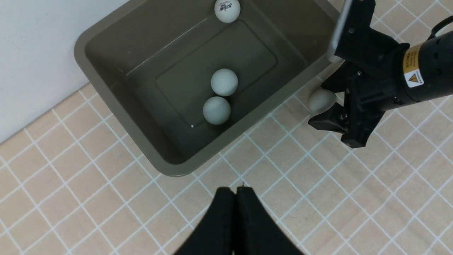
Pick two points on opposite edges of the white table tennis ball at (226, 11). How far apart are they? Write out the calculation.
True size: about 3.9 cm
Endpoints: (214, 11), (240, 11)
Size in the image = 240 - 214 = 26 px
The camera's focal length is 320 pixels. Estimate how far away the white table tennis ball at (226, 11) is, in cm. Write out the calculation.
Depth = focal length * true size / size in the image = 320 * 3.9 / 26 = 48.0 cm
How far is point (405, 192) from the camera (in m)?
0.452
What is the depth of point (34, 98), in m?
0.430
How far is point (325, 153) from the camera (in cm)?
46.4
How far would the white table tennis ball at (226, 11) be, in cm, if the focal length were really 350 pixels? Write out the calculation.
Depth = focal length * true size / size in the image = 350 * 3.9 / 26 = 52.5 cm
